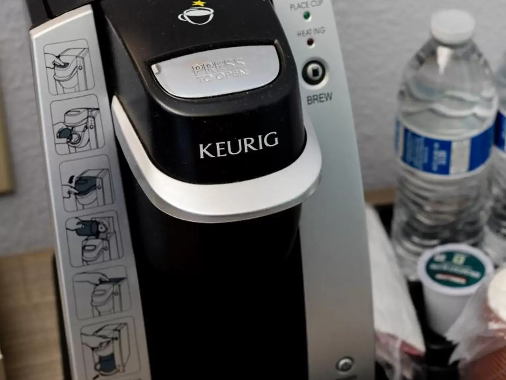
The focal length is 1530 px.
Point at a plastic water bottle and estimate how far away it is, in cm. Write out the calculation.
Location: (443, 142)
Opposite edges: (415, 278), (457, 10)
Span in pixels = √((457 - 415)² + (278 - 10)²) = 271 px
Actual span ≈ 18.5 cm
Distance from the camera = focal length × actual span / span in pixels = 1530 × 18.5 / 271 = 104.4 cm
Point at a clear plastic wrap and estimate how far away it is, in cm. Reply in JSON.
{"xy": [394, 318], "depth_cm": 97.6}
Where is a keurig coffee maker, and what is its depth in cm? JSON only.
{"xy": [241, 255], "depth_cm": 78.4}
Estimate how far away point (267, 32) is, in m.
0.777
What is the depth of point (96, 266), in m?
0.822
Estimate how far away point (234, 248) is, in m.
0.780
